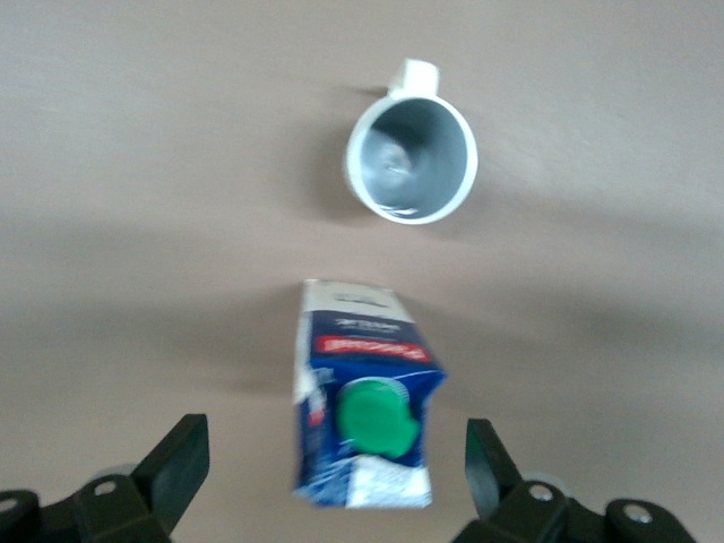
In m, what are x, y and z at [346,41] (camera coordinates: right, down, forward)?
(-0.015, -0.192, 0.355)

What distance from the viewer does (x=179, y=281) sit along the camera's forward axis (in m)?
0.378

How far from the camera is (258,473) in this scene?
0.423 m

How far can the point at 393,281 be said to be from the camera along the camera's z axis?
399 millimetres

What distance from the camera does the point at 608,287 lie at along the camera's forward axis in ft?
1.394

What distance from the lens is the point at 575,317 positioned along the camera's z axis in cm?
42.7

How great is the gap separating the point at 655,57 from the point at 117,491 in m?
0.491

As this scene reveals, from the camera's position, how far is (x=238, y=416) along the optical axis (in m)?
0.409

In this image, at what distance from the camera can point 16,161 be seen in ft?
1.133

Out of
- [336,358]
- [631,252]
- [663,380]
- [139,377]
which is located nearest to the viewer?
[336,358]

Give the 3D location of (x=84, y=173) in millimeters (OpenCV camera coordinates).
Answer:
(-228, -83, 353)

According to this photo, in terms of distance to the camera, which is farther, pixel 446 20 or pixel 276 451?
pixel 276 451

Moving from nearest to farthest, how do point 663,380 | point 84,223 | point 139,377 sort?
point 84,223
point 139,377
point 663,380

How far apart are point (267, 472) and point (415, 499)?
0.800 feet

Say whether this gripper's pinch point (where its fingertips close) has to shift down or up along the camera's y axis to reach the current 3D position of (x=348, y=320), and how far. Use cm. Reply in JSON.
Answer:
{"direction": "up", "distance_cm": 3.3}

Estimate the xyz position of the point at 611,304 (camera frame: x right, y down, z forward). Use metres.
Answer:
(0.242, 0.028, 0.429)

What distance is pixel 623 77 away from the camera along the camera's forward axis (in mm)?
386

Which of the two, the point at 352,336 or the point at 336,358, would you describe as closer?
the point at 336,358

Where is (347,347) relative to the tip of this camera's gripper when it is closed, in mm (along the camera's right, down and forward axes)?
(0, -22, 83)

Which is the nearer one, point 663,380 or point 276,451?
point 276,451

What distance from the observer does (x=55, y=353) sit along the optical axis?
1.242 feet

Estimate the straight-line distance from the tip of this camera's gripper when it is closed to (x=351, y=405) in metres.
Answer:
0.057

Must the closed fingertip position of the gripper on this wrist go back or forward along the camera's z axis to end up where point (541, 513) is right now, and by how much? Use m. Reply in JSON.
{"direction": "back", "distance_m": 0.067}

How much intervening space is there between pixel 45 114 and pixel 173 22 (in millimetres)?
124

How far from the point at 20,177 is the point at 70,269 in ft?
0.266

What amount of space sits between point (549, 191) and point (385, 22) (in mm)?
205

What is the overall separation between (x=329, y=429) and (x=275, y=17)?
31.4 centimetres
